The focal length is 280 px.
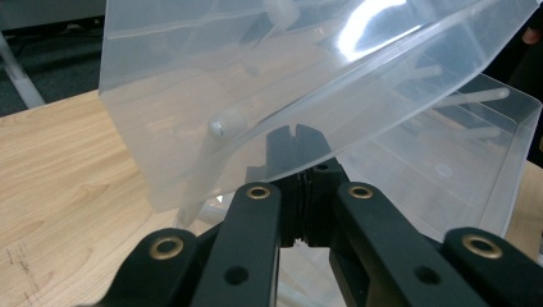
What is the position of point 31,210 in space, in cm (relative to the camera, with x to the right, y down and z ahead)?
(-24.7, 5.8, 28.4)

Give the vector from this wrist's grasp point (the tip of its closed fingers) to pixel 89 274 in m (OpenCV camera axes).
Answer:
(-0.171, 0.115, 0.144)

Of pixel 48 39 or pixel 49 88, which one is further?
pixel 48 39

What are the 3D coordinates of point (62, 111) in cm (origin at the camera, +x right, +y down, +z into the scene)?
(-28.9, -5.8, 38.1)

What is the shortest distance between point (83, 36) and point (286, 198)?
2150 millimetres

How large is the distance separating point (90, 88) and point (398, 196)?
1.564m

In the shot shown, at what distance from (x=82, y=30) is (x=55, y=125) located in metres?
1.855

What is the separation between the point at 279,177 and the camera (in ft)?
0.294

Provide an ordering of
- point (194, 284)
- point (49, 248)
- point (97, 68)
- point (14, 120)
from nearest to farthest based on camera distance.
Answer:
1. point (194, 284)
2. point (49, 248)
3. point (14, 120)
4. point (97, 68)

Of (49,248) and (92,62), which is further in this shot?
(92,62)

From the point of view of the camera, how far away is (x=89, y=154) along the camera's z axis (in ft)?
1.120

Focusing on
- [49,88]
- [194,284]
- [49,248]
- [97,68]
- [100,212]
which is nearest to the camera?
[194,284]

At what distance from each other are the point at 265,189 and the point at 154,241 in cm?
3.3

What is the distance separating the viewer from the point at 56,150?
1.107 feet

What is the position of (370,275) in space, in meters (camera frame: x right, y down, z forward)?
(0.021, 0.026, 0.058)

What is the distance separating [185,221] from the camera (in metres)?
0.286

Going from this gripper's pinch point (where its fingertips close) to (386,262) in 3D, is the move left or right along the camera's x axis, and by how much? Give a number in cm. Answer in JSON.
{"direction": "right", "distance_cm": 1.7}

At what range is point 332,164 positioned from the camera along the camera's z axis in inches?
3.59

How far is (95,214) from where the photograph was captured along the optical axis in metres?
0.291

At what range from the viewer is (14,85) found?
1.294m

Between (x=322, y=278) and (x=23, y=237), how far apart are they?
294mm

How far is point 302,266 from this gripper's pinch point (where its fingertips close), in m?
0.217

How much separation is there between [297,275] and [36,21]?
1.681 m

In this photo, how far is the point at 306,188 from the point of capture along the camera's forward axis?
0.288 ft

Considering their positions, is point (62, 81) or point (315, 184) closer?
point (315, 184)

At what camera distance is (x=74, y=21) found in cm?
172.4

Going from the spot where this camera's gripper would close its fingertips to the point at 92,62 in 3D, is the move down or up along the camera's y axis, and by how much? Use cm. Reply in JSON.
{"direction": "up", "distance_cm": 51.8}
